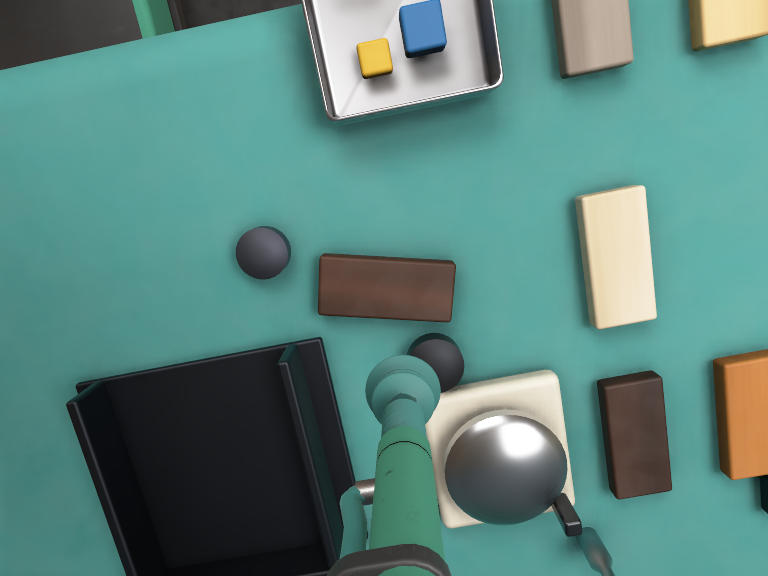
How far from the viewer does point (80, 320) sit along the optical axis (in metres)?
0.443

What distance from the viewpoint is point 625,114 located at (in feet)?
1.328

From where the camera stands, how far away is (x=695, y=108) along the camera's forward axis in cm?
40.4

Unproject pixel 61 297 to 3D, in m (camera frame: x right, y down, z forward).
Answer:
(-0.273, 0.008, 0.439)

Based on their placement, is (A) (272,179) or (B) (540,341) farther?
(B) (540,341)

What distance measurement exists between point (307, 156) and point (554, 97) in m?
0.199

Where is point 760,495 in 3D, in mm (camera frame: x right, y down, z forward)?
(344, 189, 472)

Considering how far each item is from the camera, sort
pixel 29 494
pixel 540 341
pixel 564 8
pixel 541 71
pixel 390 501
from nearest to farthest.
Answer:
pixel 390 501, pixel 564 8, pixel 541 71, pixel 540 341, pixel 29 494

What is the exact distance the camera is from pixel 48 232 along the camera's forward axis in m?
0.427

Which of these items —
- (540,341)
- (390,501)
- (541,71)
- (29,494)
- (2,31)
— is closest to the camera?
(390,501)

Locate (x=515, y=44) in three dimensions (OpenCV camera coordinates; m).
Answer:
(0.100, -0.186, 0.394)

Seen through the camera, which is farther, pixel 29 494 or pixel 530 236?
pixel 29 494

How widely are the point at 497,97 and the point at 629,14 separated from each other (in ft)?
0.347

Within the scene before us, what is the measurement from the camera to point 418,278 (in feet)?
1.362

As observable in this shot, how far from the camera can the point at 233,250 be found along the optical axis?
1.409ft

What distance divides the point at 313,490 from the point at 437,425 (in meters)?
0.114

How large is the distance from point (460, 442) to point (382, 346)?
10.2cm

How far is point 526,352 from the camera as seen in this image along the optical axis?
447 mm

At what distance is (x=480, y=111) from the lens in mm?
405

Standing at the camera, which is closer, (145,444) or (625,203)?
(625,203)

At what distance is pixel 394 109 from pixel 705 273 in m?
0.291

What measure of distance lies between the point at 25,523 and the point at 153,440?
16.0 centimetres

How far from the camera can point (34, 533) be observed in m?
0.488
